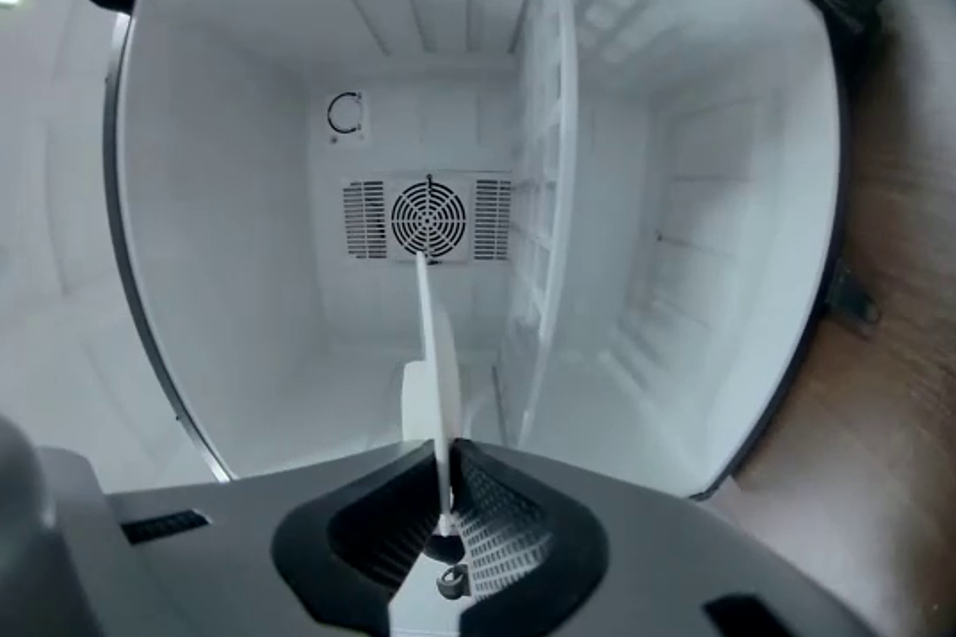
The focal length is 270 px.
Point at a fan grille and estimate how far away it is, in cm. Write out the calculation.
Pixel: (428, 217)
Opposite edges: (401, 193), (455, 247)
Apparent size = √((455 − 401)² + (247 − 193)²) = 76 px
Physical size ≈ 8.3 cm
Depth = focal length × physical size ÷ apparent size = 270 × 8.3 ÷ 76 = 29.5 cm
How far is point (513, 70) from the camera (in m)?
0.208
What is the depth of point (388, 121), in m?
0.237
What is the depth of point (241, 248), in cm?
18.7
